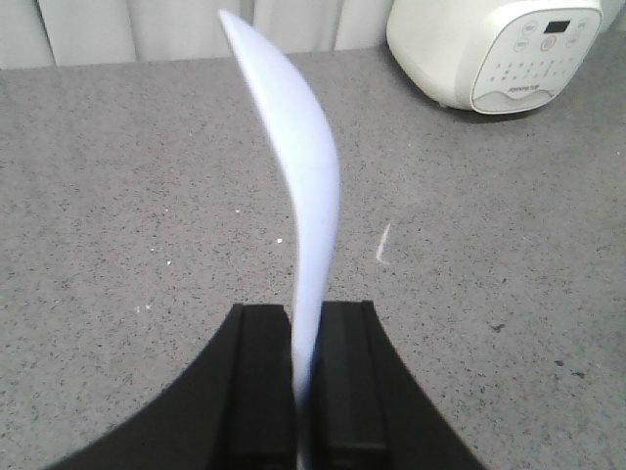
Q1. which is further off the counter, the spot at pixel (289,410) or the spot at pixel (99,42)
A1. The spot at pixel (289,410) is higher.

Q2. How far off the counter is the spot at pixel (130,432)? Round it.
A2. It's 29 cm up.

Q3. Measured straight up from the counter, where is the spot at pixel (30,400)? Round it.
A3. Its height is 0 cm.

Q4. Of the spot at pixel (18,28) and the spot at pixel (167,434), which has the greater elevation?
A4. It's the spot at pixel (167,434).

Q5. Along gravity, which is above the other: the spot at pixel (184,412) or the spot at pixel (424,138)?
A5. The spot at pixel (184,412) is higher.

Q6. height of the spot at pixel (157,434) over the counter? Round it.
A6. Its height is 29 cm.

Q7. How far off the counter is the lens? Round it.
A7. It's 37 cm up.

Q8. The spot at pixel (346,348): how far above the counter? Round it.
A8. It's 28 cm up.

